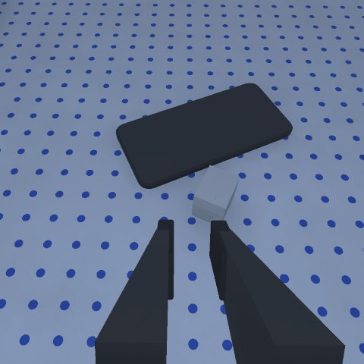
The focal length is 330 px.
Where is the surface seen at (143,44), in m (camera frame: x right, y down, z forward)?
(-0.047, -0.168, 0.395)

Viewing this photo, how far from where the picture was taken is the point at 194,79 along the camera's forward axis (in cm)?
36.3

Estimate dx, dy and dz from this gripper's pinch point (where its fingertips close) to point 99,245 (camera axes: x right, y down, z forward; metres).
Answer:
(-0.071, 0.022, 0.092)

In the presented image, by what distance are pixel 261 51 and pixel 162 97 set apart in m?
0.14

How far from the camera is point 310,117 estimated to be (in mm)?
337

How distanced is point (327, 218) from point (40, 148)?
0.27m

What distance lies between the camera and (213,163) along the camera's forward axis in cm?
29.6

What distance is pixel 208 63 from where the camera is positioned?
14.91 inches

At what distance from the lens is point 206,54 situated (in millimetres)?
387

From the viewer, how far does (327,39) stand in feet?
1.34

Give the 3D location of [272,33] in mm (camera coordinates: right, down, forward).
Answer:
(113, -187, 413)

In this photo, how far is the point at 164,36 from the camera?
15.91 inches

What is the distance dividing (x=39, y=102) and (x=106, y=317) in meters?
0.23

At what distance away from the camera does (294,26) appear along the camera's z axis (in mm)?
422

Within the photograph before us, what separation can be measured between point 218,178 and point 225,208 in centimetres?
2.6

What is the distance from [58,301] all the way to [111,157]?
133mm

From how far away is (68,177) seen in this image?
0.949 ft

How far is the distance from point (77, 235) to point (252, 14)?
362 millimetres

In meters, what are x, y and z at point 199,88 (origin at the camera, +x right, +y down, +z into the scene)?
(0.019, -0.102, 0.356)
